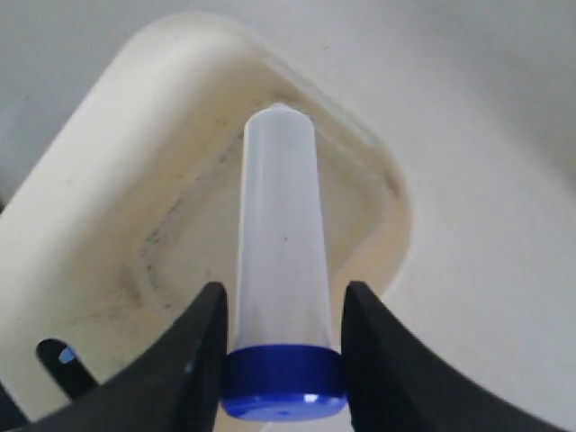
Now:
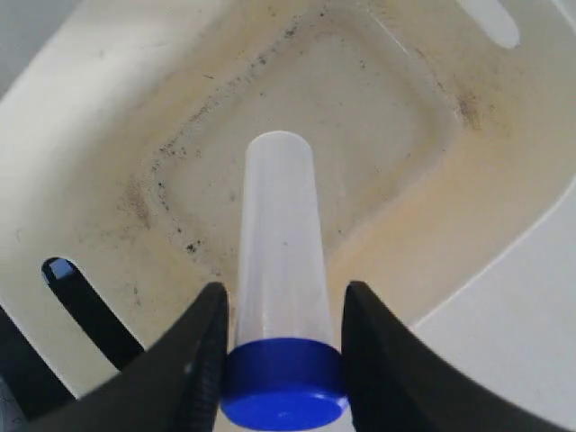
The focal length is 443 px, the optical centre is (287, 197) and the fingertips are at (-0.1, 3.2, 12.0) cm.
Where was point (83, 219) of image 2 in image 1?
[76, 304]
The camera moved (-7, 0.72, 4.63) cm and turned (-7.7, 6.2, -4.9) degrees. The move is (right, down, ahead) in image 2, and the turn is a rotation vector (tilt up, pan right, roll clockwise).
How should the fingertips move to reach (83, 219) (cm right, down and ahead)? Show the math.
In image 1: (76, 304)
Lens distortion: small
Corrected for the turn = (76, 304) rotated by (7.7, -6.2, 4.9) degrees = (13, 226)
Disparity in x = 13 − 83 = -70 px
Pixels from centre = 13 − 287 = -274 px
Depth = (focal length × move right − pixels from centre × move ahead) / disparity = (443 × (-7) − (-274) × 4.63) / (-70) = (-3101 − (-1268.62)) / (-70) = -1832.38 / (-70) = 26.2 cm
Right of the camera = (x − centre x) × depth / focal length = (83 − 287) × 26.2 / 443 = -12.1 cm
Down from the camera = (y − centre y) × depth / focal length = (219 − 197) × 26.2 / 443 = 1.3 cm
Offset = (right, down, depth) − fingertips = (-12.1, 1.3, 26.2) − (-0.1, 3.2, 12.0) = (-12.0, -1.9, 14.2) cm
Would closing now pinch that exact spot? no
